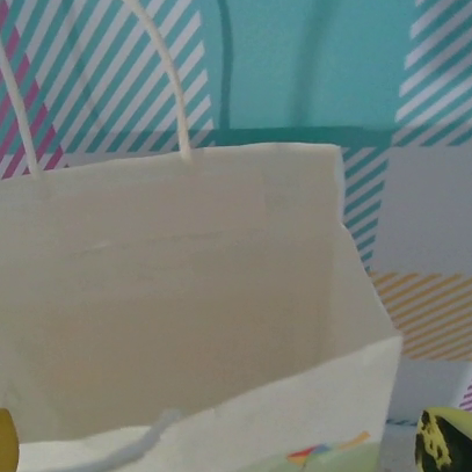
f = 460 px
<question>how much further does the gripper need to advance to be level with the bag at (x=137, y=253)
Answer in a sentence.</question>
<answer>To be level with the bag at (x=137, y=253), the gripper must still advance 19.5 cm.</answer>
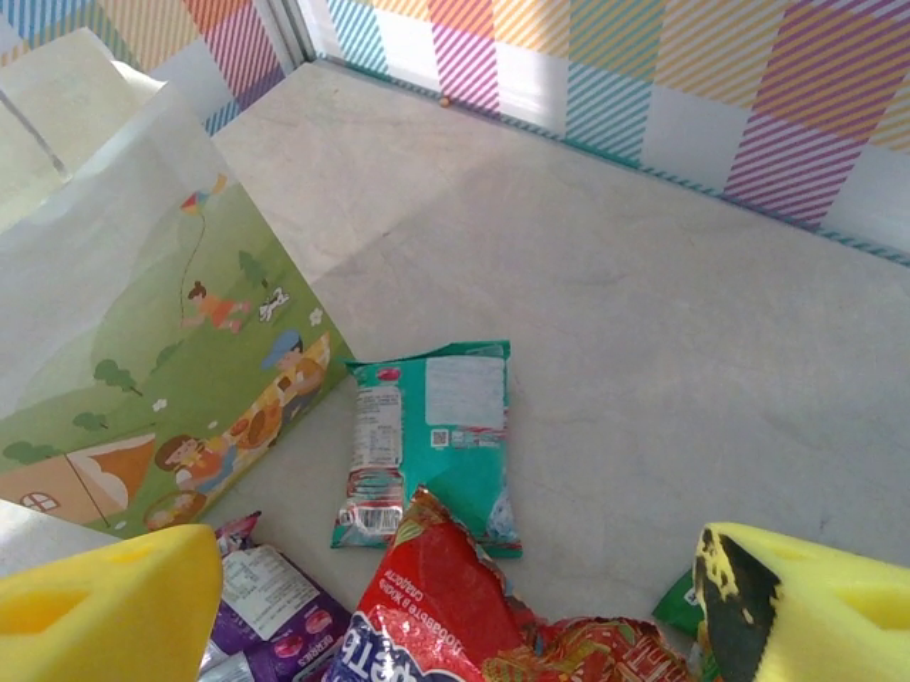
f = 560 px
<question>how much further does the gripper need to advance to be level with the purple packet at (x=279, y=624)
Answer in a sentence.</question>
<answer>To be level with the purple packet at (x=279, y=624), the gripper must still advance 16.1 cm.</answer>
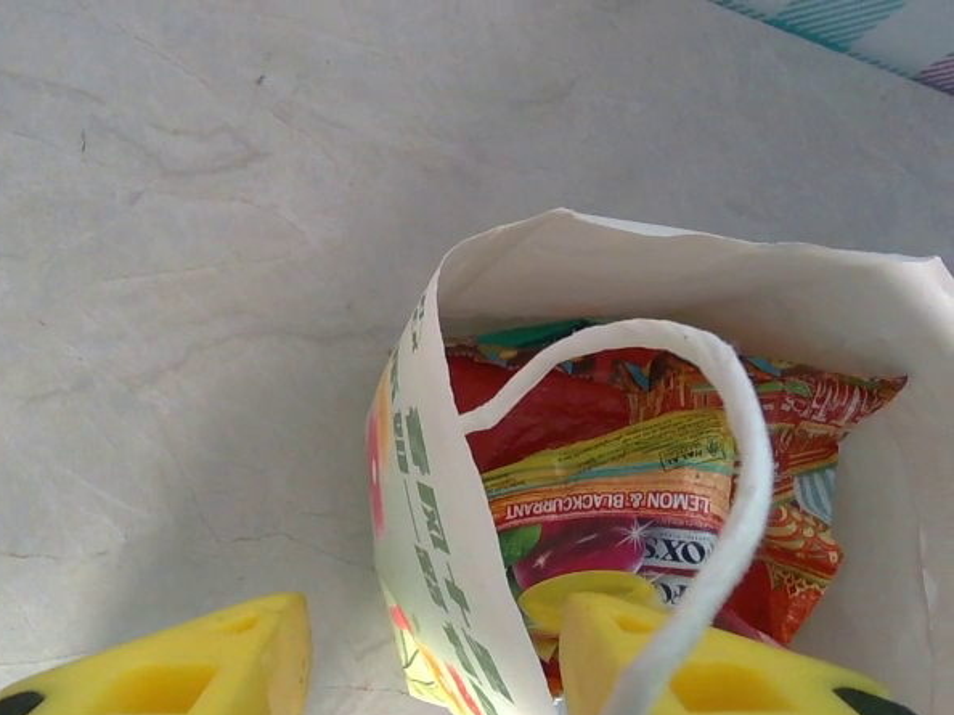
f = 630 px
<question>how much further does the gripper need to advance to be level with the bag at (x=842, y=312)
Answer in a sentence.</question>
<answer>To be level with the bag at (x=842, y=312), the gripper must still advance 12.1 cm.</answer>
